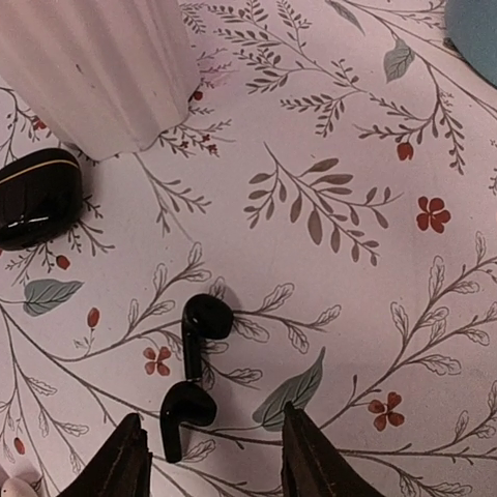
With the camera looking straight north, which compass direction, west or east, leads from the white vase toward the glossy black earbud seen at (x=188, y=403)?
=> East
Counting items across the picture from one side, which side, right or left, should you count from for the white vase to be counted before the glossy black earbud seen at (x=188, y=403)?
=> Left
